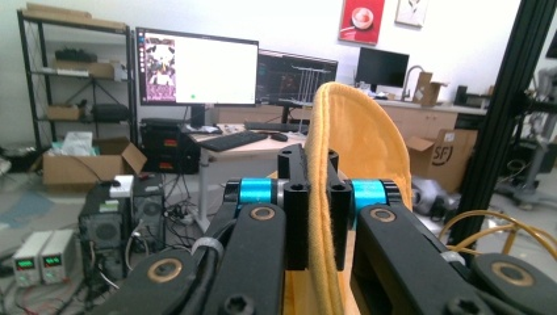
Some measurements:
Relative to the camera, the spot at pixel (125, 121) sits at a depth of 98.8 in.
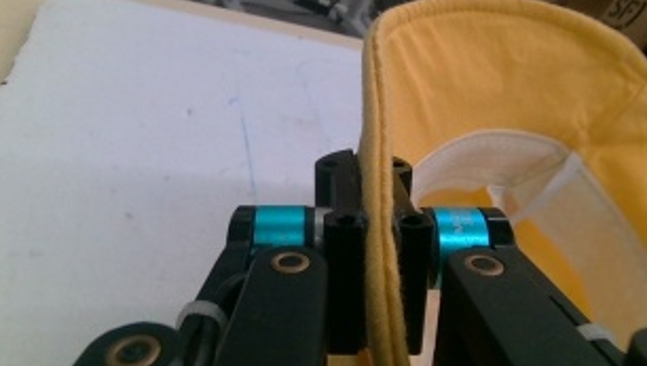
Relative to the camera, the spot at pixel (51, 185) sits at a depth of 8.0 in.
